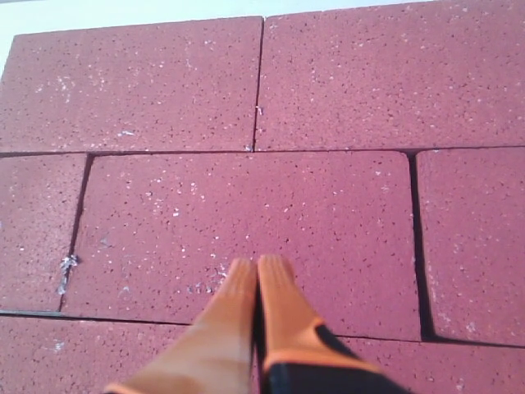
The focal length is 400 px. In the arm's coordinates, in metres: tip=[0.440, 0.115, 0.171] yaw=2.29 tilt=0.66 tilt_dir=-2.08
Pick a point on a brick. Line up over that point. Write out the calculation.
Brick: pixel (422, 74)
Where the gripper would land: (312, 287)
Error right in the image ≈ 0.078 m
Error up in the image ≈ 0.145 m
Image right, in the arm's axes = (cos(yaw), sin(yaw)) = (cos(2.29), sin(2.29)) = (-0.659, 0.752)
Image up, in the arm's axes = (-sin(yaw), cos(yaw)) = (-0.752, -0.659)
Move = error right × image right + error up × image up = 0.078 × (-0.659, 0.752) + 0.145 × (-0.752, -0.659) = (-0.160, -0.037) m
New position = tip + move = (0.440, 0.115) + (-0.160, -0.037) = (0.280, 0.078) m
Length of the move = √((-0.160)² + (-0.037)²) = 0.164 m
Already lined up (within 0.02 m)? 0.164 ≥ 0.02, so no
